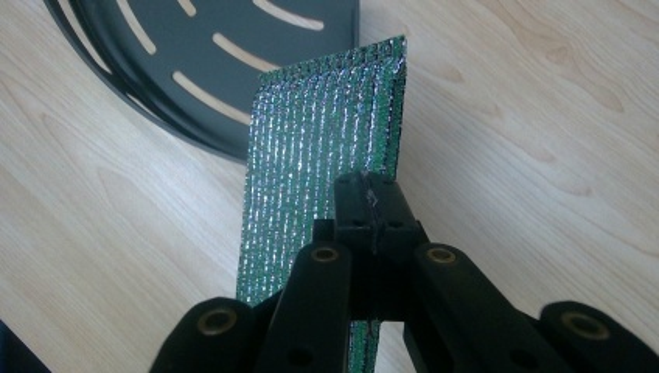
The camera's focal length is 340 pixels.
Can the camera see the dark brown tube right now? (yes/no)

No.

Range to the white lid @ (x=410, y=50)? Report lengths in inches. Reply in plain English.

I don't see a white lid.

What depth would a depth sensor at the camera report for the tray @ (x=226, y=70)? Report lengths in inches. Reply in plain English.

The camera is separated from the tray @ (x=226, y=70) by 9.6 inches.

